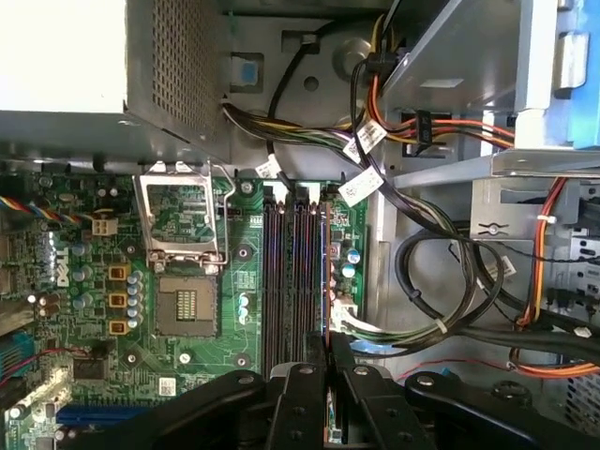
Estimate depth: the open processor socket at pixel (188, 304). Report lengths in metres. Roughly 0.249 metres.
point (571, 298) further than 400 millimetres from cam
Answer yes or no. No.
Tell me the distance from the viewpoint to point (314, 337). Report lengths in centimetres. Roughly 15.7 centimetres.
